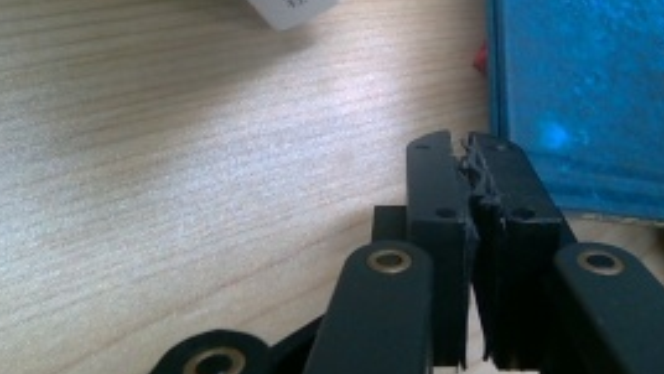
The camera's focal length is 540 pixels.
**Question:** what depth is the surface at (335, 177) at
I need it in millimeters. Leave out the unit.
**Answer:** 119

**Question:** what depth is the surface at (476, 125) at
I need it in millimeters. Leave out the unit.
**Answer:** 131

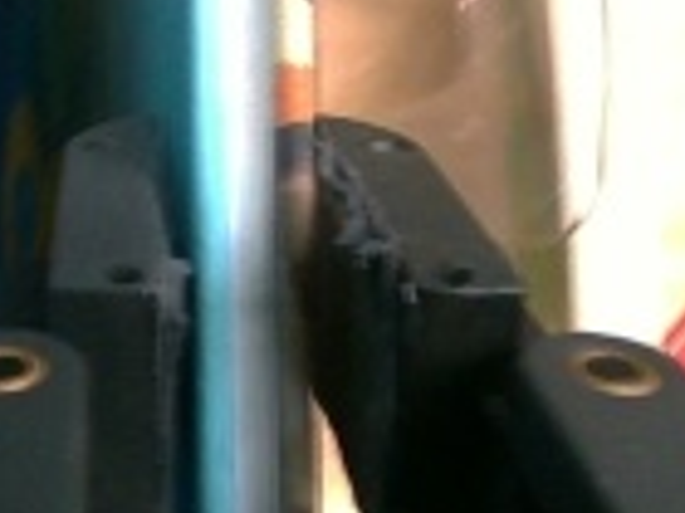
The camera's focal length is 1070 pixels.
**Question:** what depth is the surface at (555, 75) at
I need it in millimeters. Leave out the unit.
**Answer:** 289

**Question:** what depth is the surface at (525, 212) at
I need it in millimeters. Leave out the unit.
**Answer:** 308

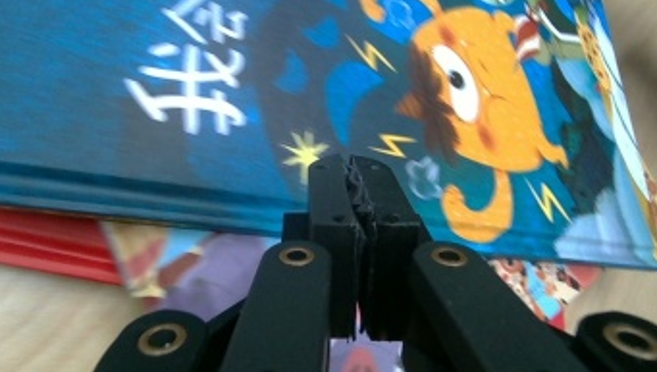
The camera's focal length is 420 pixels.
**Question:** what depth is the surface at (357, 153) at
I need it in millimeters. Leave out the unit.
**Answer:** 147

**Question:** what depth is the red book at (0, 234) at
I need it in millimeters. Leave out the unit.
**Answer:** 110

